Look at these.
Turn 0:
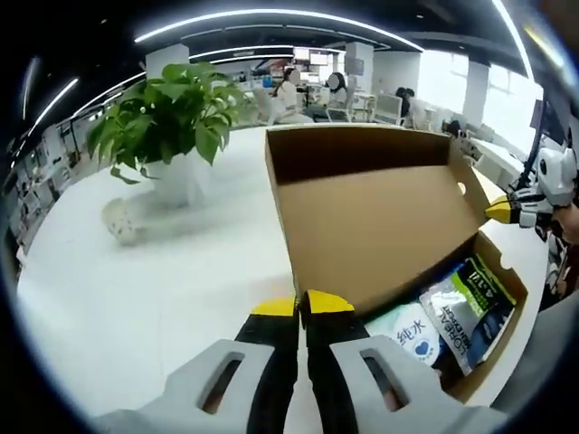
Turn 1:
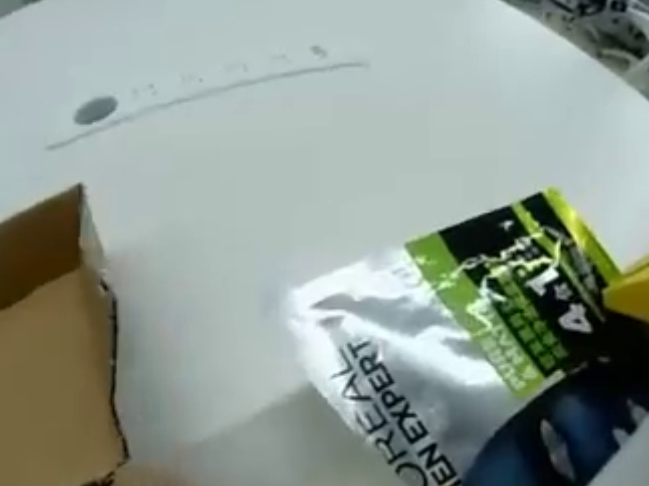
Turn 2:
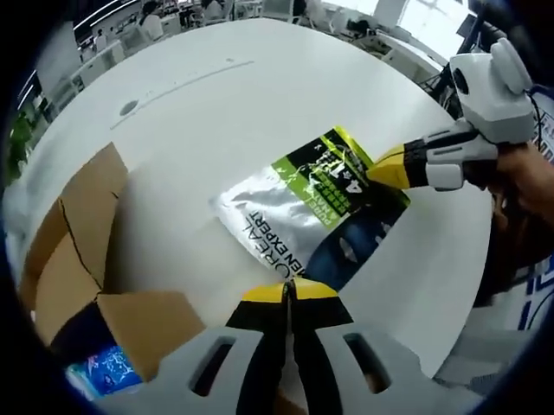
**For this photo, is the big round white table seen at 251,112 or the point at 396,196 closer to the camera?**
The point at 396,196, it seems.

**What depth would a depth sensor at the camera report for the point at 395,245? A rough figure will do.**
Somewhere near 152mm.

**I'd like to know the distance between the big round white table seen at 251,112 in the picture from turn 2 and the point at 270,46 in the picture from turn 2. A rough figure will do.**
It's about 296mm.

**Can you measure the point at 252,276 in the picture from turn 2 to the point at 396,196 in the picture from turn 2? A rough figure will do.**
Roughly 160mm in a straight line.

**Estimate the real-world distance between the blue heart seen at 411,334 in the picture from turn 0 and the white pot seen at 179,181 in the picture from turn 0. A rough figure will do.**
Close to 450mm.

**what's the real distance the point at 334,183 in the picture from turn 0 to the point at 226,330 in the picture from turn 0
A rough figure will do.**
Straight line: 219mm.

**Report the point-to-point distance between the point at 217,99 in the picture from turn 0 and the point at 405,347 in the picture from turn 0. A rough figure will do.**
approx 489mm

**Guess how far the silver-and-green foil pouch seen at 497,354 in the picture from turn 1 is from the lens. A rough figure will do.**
Approximately 141mm.

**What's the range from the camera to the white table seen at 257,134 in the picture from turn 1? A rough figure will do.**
It's 294mm away.

